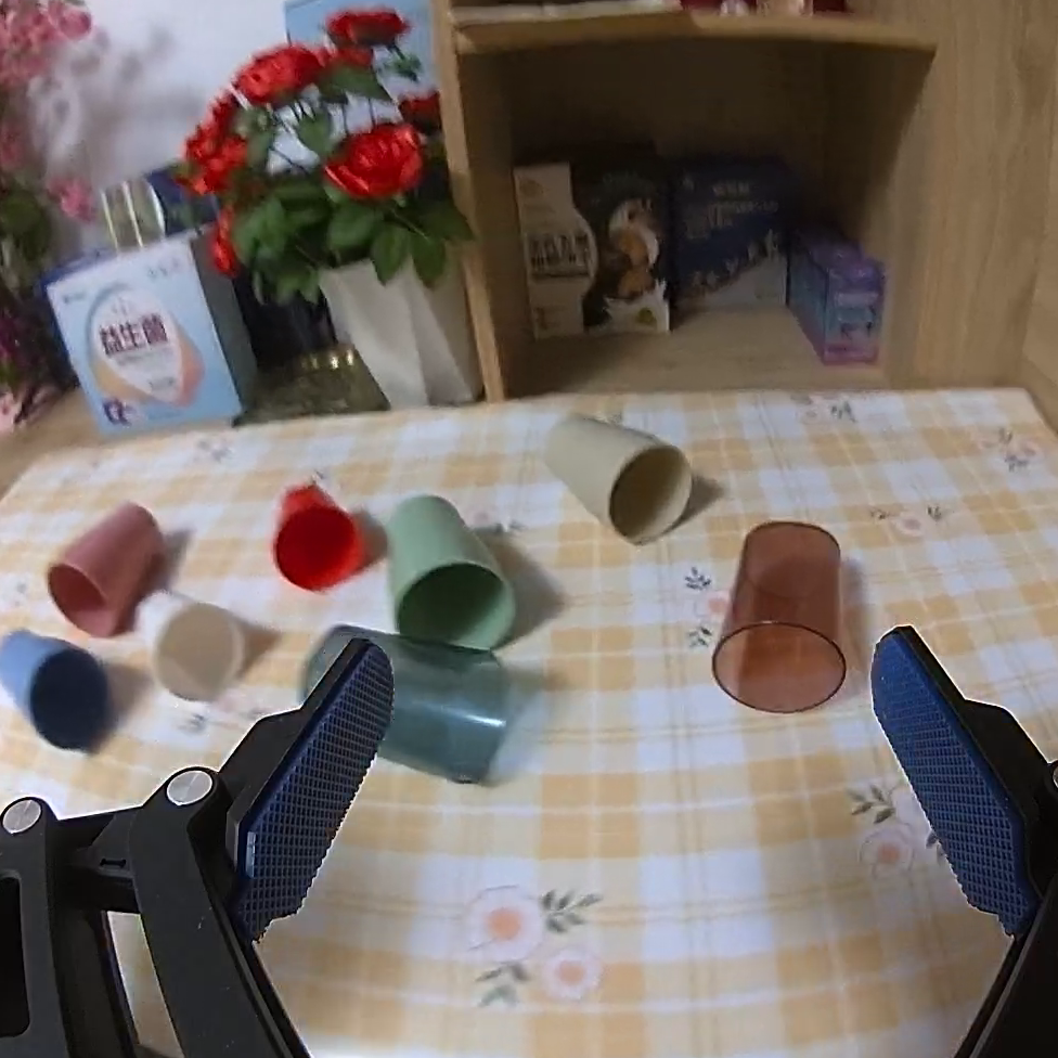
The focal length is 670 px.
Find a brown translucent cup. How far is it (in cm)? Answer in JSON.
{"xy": [781, 616], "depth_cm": 30.5}
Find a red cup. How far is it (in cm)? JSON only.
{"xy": [317, 537], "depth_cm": 43.4}
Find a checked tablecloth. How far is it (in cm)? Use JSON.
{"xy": [693, 848], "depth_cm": 27.3}
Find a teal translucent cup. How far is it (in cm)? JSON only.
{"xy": [437, 710], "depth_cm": 27.8}
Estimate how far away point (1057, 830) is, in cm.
6.2
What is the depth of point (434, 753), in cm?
28.6
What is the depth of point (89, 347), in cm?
65.1
